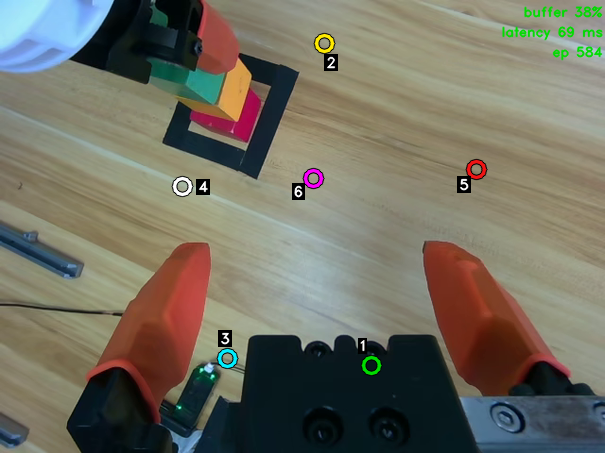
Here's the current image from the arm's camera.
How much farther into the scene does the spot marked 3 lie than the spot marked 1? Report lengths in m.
0.269 m
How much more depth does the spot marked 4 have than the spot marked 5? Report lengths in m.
0.047 m
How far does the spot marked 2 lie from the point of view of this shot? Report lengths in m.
0.324 m
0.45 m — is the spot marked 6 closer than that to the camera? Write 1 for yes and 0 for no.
1
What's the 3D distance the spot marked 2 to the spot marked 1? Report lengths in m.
0.316 m
